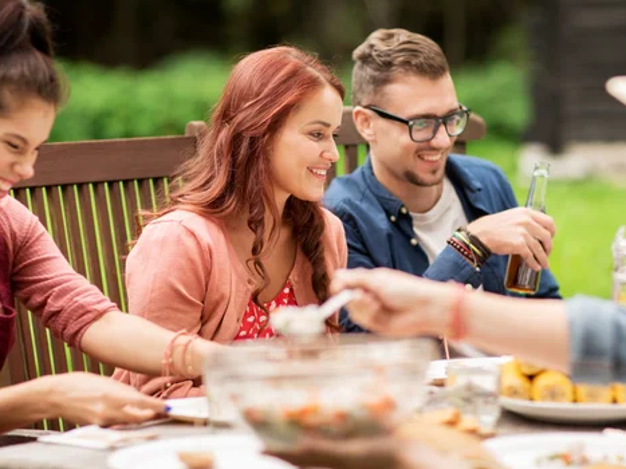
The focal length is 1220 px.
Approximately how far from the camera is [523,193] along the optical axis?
11.3 metres

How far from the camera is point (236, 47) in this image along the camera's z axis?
22013 mm

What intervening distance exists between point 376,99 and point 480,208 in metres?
0.50

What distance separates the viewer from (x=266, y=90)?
3193 mm

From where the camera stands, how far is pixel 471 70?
20.0 meters

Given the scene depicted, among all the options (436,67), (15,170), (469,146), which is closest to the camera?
(15,170)

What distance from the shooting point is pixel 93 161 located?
11.5 feet

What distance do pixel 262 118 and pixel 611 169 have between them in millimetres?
10083

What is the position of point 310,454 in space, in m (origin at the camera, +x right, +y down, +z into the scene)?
(0.00, 0.30, 1.66)

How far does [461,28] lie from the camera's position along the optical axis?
20.7 meters

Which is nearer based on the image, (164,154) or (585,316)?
(585,316)

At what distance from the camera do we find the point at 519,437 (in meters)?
2.10

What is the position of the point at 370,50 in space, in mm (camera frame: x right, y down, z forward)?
(192, -613, 4065)

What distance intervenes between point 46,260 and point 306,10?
19.1 metres

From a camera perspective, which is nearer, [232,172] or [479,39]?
[232,172]

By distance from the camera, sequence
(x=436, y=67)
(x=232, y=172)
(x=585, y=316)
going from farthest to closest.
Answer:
(x=436, y=67), (x=232, y=172), (x=585, y=316)

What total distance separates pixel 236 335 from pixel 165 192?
64cm

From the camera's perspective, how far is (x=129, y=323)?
2762 mm

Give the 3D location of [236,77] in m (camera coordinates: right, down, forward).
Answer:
(-0.20, -0.42, 3.23)

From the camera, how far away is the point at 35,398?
2.33 metres

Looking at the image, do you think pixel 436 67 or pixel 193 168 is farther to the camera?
pixel 436 67

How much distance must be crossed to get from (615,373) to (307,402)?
56 centimetres

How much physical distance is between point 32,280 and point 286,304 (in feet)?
2.27
